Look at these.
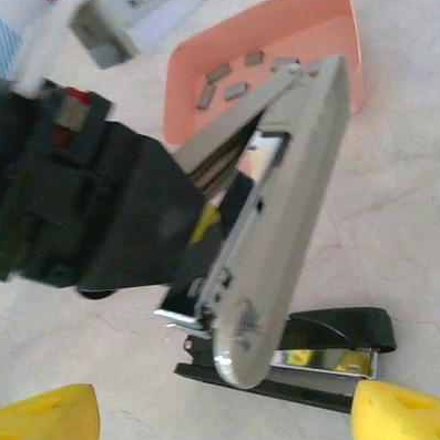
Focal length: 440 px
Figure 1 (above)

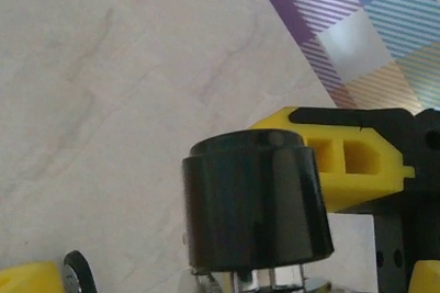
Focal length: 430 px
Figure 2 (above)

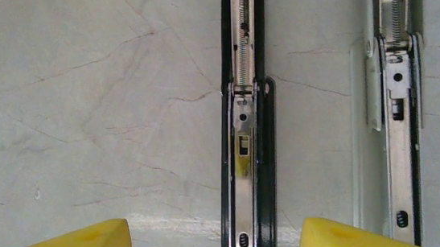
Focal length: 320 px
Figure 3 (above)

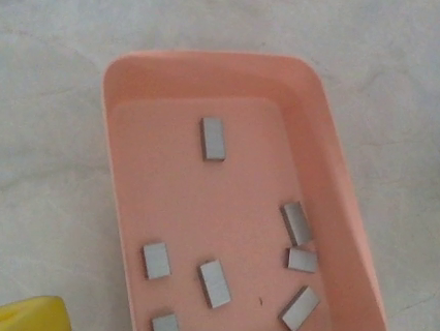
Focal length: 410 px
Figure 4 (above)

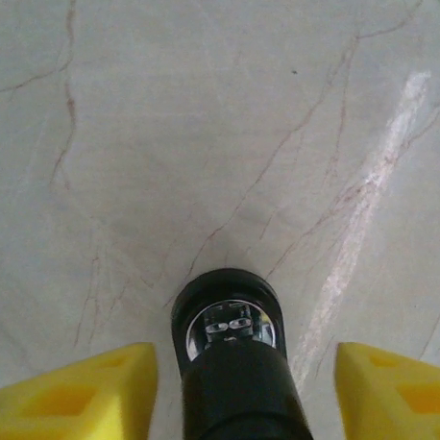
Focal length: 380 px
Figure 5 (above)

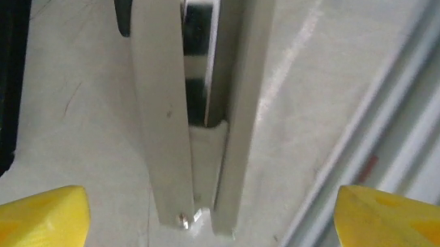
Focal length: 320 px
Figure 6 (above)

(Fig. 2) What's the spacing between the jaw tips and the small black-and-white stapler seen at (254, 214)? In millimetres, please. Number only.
18

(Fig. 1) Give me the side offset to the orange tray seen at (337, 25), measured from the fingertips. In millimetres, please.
right by 109

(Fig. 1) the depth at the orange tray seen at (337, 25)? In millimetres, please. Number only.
397

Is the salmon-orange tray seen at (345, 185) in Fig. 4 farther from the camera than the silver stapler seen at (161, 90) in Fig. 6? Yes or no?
yes

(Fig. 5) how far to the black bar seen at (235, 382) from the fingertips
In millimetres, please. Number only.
17

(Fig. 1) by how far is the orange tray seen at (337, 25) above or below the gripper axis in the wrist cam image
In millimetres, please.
up by 76

